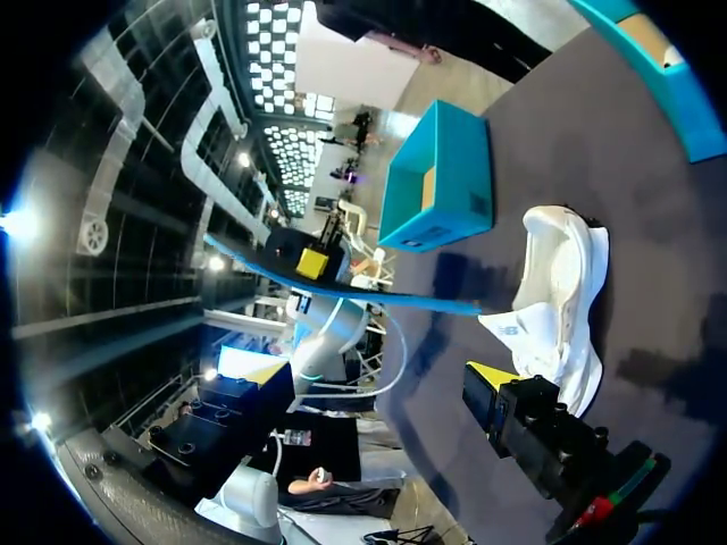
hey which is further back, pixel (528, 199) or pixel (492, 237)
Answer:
Pixel (492, 237).
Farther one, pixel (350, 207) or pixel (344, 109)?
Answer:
Pixel (344, 109).
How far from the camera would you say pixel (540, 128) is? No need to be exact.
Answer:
About 30 centimetres.
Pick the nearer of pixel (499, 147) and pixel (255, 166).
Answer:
Pixel (499, 147).
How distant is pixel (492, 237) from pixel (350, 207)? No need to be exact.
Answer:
About 286 centimetres.
